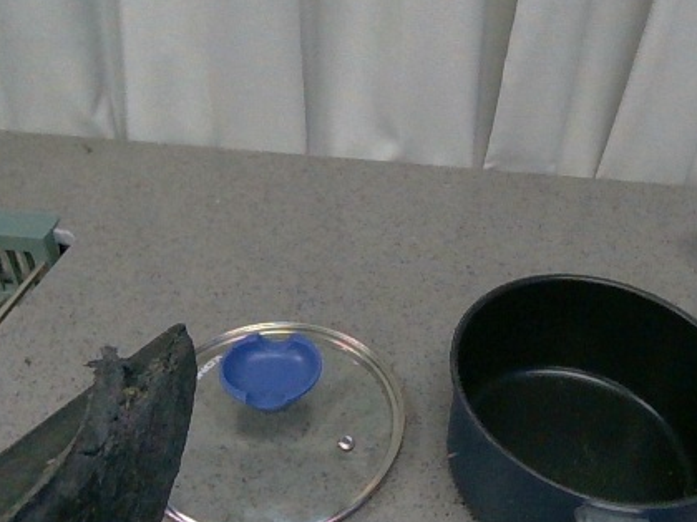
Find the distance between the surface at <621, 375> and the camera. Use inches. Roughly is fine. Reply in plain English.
The surface at <621, 375> lies at roughly 17in from the camera.
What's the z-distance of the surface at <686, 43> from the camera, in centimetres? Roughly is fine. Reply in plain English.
The depth of the surface at <686, 43> is 60cm.
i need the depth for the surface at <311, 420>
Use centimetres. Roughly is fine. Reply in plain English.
From the viewpoint of this photo, the surface at <311, 420> is 44cm away.
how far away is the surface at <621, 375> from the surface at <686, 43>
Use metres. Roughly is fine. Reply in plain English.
As the crow flies, the surface at <686, 43> to the surface at <621, 375> is 0.35m.
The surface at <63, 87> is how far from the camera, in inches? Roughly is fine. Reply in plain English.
Seen from the camera, the surface at <63, 87> lies at a depth of 29in.
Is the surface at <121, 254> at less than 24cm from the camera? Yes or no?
No
